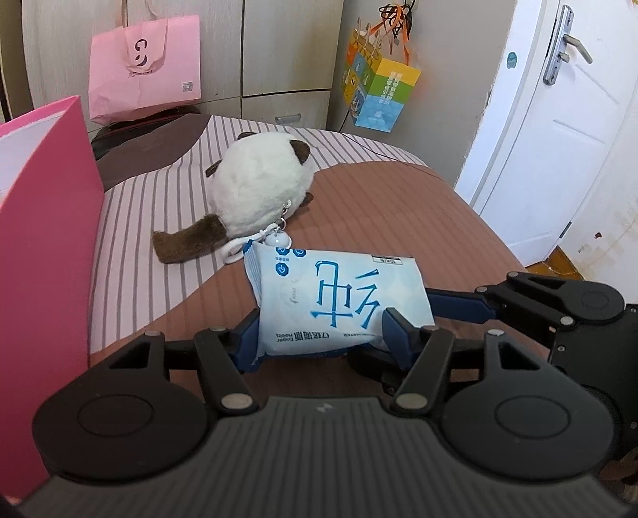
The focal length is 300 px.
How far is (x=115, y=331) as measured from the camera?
155mm

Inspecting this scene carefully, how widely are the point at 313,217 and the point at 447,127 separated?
0.508m

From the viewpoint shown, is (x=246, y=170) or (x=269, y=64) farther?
(x=269, y=64)

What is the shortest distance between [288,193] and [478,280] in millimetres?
174

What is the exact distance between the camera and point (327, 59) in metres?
0.916

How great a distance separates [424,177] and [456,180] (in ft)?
1.110

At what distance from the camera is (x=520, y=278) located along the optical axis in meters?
0.157

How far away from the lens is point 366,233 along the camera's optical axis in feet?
0.828

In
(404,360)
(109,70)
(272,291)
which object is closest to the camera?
(404,360)

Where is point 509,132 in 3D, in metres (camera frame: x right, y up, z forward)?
(0.422, 0.257, 0.542)

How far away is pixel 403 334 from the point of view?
0.114 m

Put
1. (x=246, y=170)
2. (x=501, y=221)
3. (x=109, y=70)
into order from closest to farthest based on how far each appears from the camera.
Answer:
(x=246, y=170) < (x=109, y=70) < (x=501, y=221)

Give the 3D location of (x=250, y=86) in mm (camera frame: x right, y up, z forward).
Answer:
(-238, 526, 863)

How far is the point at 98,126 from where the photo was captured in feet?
2.189

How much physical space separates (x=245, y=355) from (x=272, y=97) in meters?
1.003

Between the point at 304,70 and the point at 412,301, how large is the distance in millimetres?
989

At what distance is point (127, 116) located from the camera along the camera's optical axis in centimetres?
60.4

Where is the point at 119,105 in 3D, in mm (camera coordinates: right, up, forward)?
(-515, 356, 566)

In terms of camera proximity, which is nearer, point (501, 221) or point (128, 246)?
point (128, 246)

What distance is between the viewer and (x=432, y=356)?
0.080 meters

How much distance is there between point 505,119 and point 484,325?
1.756ft

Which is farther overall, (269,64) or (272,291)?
(269,64)

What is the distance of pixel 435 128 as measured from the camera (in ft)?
2.061
